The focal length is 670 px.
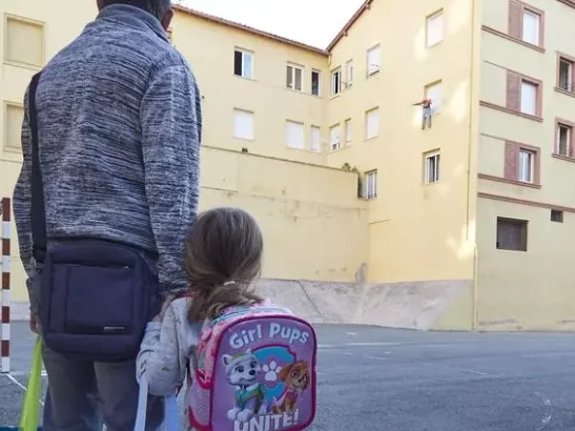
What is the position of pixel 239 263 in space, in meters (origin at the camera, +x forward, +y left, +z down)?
(1.90, 0.13, 0.14)

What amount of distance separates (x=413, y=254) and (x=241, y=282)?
22.5 metres

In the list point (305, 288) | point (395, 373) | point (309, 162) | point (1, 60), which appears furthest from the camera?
point (309, 162)

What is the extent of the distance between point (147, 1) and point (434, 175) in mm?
22236

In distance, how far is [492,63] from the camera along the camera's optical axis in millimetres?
22425

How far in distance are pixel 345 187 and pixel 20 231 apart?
24364mm

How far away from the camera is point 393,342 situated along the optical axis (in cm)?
1404

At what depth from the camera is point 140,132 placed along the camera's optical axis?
6.37 feet

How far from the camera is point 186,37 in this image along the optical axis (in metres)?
27.1

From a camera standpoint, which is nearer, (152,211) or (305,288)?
(152,211)

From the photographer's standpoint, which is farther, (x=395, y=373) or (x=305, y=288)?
(x=305, y=288)

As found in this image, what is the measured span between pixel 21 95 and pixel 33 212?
20.8m

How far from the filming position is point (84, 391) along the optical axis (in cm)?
194

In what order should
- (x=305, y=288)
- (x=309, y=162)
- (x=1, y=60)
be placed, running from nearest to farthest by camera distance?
(x=1, y=60), (x=305, y=288), (x=309, y=162)

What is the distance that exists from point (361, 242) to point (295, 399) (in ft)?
80.5

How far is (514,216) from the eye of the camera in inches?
892

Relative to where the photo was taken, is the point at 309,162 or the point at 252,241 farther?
the point at 309,162

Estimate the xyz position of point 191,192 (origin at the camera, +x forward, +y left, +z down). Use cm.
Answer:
(189, 26, -6)

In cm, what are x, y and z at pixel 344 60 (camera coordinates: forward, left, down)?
(2954, -255, -675)

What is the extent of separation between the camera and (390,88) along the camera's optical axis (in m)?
26.0

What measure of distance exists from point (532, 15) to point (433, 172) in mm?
6791

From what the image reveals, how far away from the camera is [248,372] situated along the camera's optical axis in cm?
178

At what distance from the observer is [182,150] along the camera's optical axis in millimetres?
1882
